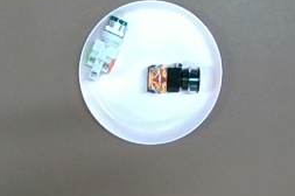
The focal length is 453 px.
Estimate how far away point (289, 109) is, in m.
0.603
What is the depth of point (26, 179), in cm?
63.0
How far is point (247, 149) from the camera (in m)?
0.615
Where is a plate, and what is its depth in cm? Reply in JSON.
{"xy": [147, 119], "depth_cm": 60.7}
